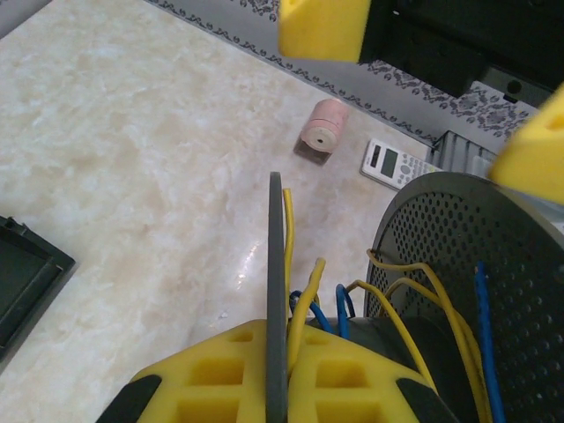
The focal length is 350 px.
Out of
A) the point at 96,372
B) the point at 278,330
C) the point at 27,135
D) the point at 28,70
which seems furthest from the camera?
the point at 28,70

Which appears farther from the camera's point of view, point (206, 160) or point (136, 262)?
point (206, 160)

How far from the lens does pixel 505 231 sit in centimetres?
10.5

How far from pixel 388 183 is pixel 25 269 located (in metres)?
0.527

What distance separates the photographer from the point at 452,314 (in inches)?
5.05

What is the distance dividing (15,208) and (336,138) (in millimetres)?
432

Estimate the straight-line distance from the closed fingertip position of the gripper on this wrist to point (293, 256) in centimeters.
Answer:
40.2

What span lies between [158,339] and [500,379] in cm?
38.2

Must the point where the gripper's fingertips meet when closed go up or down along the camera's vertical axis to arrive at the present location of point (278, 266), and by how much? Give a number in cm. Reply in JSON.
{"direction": "up", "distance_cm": 2.3}

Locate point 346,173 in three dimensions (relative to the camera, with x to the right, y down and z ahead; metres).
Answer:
(0.118, -0.069, 0.580)

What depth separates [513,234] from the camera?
4.01 inches

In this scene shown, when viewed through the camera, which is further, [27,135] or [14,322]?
[27,135]

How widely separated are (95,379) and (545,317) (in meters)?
0.423

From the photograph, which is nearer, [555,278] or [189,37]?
[555,278]

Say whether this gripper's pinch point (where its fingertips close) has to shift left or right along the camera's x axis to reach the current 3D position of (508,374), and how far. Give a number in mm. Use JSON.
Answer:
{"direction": "right", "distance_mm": 68}

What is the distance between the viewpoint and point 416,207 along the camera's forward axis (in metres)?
0.157

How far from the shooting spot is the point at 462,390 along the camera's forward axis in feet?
0.365

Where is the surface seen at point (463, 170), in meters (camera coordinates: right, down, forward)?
(0.353, -0.083, 0.650)

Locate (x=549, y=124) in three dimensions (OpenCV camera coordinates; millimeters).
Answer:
(70, -23, 88)

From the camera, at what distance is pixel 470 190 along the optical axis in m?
0.119

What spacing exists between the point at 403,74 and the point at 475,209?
589 millimetres

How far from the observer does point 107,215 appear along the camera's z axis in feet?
1.489

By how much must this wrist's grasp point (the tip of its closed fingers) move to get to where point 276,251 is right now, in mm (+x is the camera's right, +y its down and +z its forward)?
(-1, -26, -17)

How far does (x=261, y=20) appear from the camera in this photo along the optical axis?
2.108 feet

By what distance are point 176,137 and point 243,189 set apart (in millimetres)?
132

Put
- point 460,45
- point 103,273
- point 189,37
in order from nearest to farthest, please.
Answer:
point 460,45 → point 103,273 → point 189,37

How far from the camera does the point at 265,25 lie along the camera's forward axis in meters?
0.646
